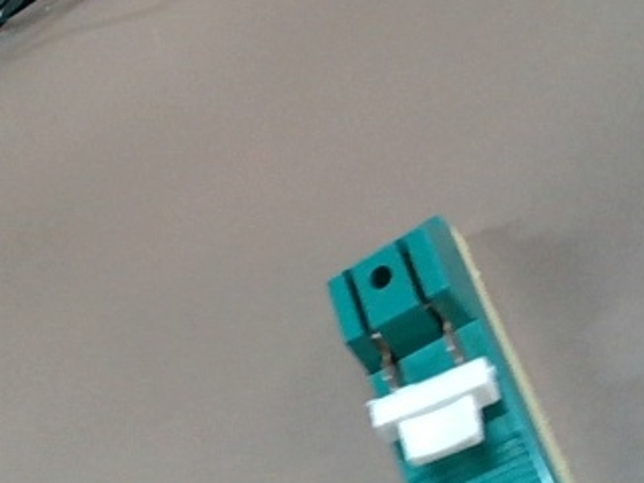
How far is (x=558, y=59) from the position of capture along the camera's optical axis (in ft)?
1.059

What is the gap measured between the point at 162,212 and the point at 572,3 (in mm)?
225

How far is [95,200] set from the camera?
0.462 metres

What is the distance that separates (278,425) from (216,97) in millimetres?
201

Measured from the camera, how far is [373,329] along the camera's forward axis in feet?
0.844

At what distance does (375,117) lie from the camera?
0.365m

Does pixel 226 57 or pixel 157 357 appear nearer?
pixel 157 357

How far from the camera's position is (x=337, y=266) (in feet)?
1.111

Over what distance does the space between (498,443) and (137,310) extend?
0.223 metres

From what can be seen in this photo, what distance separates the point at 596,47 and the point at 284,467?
206 millimetres

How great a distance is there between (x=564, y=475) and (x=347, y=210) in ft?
0.505

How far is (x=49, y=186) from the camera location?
49.9cm

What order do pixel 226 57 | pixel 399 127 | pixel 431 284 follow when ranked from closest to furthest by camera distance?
pixel 431 284, pixel 399 127, pixel 226 57

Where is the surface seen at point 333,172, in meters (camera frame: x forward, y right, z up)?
(0.364, 0.005, 0.032)

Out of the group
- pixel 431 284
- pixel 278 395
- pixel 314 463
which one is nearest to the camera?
pixel 431 284

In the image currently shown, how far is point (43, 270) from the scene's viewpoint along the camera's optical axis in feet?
1.513

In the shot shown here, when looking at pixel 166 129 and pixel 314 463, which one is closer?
pixel 314 463

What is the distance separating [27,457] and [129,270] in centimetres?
11.3

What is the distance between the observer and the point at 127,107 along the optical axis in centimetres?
48.6

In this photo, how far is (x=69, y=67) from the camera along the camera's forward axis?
550mm

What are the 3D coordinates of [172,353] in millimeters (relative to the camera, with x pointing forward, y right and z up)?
(371, -73, -54)

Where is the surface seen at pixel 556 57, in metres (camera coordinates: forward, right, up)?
(0.324, 0.094, 0.074)

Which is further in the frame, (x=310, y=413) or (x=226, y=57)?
(x=226, y=57)
